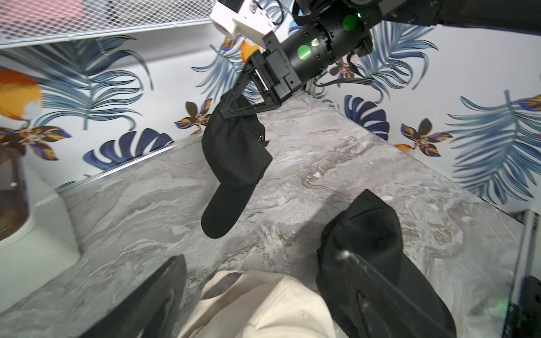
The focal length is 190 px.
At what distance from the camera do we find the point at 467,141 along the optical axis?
1.726 ft

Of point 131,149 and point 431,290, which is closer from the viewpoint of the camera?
point 431,290

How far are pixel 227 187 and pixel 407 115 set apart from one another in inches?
25.52

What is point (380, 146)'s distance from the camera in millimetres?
617

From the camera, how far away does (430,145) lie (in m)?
0.60

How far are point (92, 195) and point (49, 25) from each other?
340 millimetres

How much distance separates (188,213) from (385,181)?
509mm

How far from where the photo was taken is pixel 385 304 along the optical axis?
0.231ft

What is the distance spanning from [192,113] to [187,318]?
472 mm

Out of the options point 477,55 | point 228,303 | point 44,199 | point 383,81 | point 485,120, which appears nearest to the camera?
point 228,303

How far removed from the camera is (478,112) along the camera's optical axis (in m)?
0.49

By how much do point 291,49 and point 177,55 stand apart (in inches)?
14.21

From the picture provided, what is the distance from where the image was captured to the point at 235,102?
264 millimetres

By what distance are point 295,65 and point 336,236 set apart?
25.4 centimetres

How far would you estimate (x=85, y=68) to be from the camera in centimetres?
36.4

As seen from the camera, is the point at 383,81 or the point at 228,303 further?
the point at 383,81

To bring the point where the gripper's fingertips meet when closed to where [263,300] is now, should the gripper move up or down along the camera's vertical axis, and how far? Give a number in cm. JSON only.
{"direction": "down", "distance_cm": 10.9}

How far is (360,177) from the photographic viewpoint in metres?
0.52

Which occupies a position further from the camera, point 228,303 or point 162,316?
point 228,303

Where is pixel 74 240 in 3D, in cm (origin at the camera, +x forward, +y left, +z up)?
(34.9, 35.4, -13.9)

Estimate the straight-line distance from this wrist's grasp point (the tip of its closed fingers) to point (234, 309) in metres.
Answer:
0.22

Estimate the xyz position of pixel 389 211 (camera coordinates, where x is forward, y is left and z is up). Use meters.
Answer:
(0.331, -0.216, -0.084)

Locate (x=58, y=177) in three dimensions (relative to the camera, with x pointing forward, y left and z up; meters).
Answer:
(0.438, 0.482, -0.038)

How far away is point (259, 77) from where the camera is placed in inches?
9.50

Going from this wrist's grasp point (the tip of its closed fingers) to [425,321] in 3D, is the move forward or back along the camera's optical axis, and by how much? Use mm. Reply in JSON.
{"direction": "back", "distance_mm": 37}

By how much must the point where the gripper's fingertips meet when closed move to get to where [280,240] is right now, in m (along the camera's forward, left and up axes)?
(0.298, -0.030, -0.105)

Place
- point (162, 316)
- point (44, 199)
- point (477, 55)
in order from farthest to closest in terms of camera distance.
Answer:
point (477, 55) > point (44, 199) > point (162, 316)
